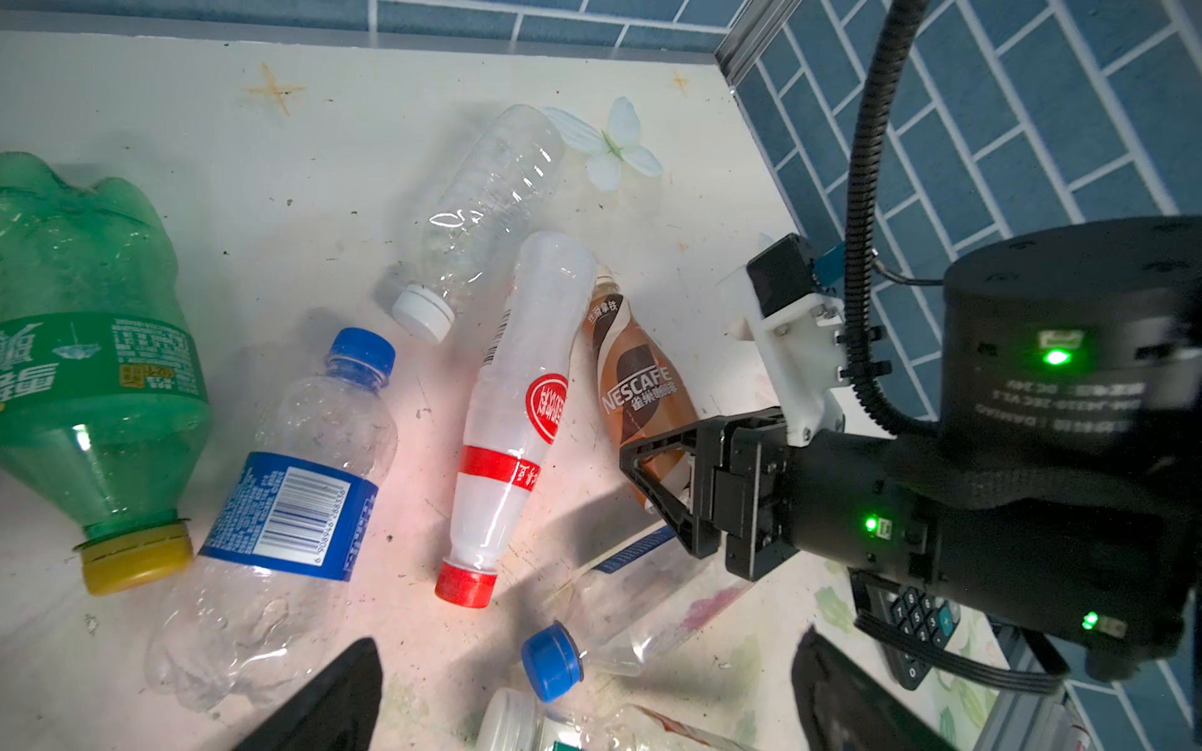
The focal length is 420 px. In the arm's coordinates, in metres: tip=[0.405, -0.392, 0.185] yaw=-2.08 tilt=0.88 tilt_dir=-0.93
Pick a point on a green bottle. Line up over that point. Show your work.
Green bottle: at (102, 384)
Spot straight below the gripper: (456, 602)
Offset right in the picture ≈ -0.140 m
Offset up in the picture ≈ 0.078 m
Picture right, in the arm's axes = (cos(yaw), sin(yaw)) = (cos(-2.08), sin(-2.08)) = (-0.487, -0.873)
Picture up, in the arm's axes = (-sin(yaw), cos(yaw)) = (0.873, -0.487)
Move = offset right × picture right + offset up × picture up = -0.140 × (-0.487, -0.873) + 0.078 × (0.873, -0.487) = (0.136, 0.084) m
New position = tip + move = (0.405, -0.392) + (0.136, 0.084) = (0.541, -0.308) m
Length of the move = √(0.136² + 0.084²) = 0.160 m
Lined up already (within 0.02 m)? 0.160 ≥ 0.02, so no
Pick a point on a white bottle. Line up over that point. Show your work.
White bottle: at (519, 395)
Spot straight below the gripper: (456, 602)
Offset right in the picture ≈ 0.020 m
Offset up in the picture ≈ 0.098 m
Picture right, in the arm's axes = (cos(yaw), sin(yaw)) = (cos(-2.08), sin(-2.08)) = (-0.487, -0.873)
Picture up, in the arm's axes = (-sin(yaw), cos(yaw)) = (0.873, -0.487)
Move = offset right × picture right + offset up × picture up = 0.020 × (-0.487, -0.873) + 0.098 × (0.873, -0.487) = (0.076, -0.065) m
New position = tip + move = (0.405, -0.392) + (0.076, -0.065) = (0.481, -0.457) m
Length of the move = √(0.076² + (-0.065)²) = 0.100 m
Lined up already (within 0.02 m)? 0.100 ≥ 0.02, so no
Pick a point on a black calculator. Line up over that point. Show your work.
Black calculator: at (924, 616)
Spot straight below the gripper: (456, 602)
Offset right in the picture ≈ 0.418 m
Offset up in the picture ≈ -0.031 m
Picture right, in the arm's axes = (cos(yaw), sin(yaw)) = (cos(-2.08), sin(-2.08)) = (-0.487, -0.873)
Picture up, in the arm's axes = (-sin(yaw), cos(yaw)) = (0.873, -0.487)
Move = offset right × picture right + offset up × picture up = 0.418 × (-0.487, -0.873) + (-0.031) × (0.873, -0.487) = (-0.231, -0.350) m
New position = tip + move = (0.405, -0.392) + (-0.231, -0.350) = (0.174, -0.742) m
Length of the move = √((-0.231)² + (-0.350)²) = 0.419 m
Lined up already (within 0.02 m)? 0.419 ≥ 0.02, so no
